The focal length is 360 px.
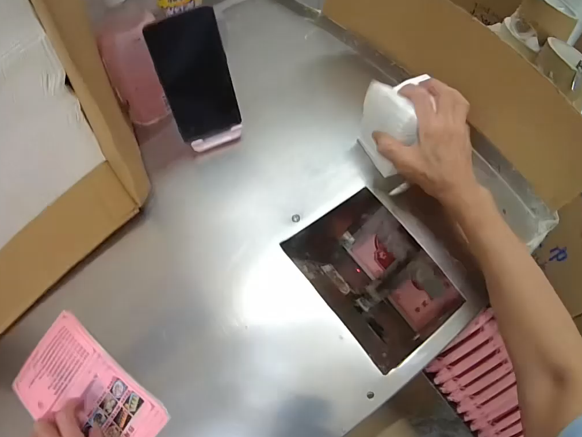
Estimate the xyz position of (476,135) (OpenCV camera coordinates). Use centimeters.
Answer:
(25.2, -11.9, 43.0)

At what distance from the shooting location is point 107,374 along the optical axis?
0.971ft

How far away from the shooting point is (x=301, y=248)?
44.7 cm

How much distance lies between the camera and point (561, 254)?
467 millimetres

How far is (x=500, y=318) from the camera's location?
11.71 inches

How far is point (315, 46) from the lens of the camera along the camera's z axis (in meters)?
0.52

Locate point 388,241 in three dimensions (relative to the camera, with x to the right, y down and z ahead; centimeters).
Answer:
(13.7, 3.1, 48.2)

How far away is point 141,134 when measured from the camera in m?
0.45

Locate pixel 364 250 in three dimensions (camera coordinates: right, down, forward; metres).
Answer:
(0.113, 0.049, 0.536)

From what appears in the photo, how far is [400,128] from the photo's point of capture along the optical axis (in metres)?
0.36

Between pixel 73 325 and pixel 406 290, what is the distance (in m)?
0.44

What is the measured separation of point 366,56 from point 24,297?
0.59 meters

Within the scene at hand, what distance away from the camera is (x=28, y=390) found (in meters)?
0.27

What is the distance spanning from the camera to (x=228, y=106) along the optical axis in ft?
1.40
